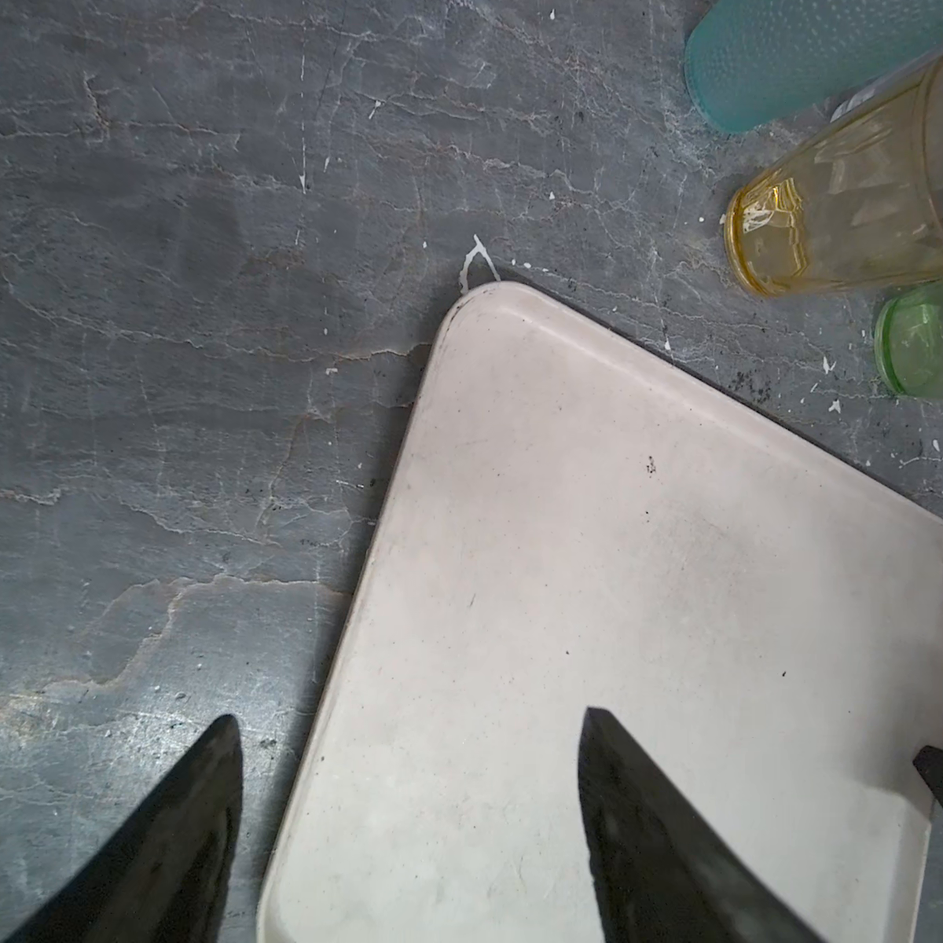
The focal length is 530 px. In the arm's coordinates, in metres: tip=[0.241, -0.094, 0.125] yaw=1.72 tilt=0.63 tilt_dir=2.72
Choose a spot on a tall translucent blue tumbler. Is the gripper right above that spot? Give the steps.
Tall translucent blue tumbler: at (772, 53)
Where the gripper would land: (297, 605)
Offset right in the picture ≈ 0.202 m
Offset up in the picture ≈ 0.226 m
Picture right, in the arm's axes = (cos(yaw), sin(yaw)) = (cos(1.72), sin(1.72)) = (-0.149, 0.989)
Picture up, in the arm's axes = (-sin(yaw), cos(yaw)) = (-0.989, -0.149)
Move = offset right × picture right + offset up × picture up = 0.202 × (-0.149, 0.989) + 0.226 × (-0.989, -0.149) = (-0.254, 0.166) m
New position = tip + move = (0.241, -0.094) + (-0.254, 0.166) = (-0.013, 0.072) m
Length of the move = √((-0.254)² + 0.166²) = 0.303 m
Lined up (within 0.02 m)? 0.303 ≥ 0.02, so no
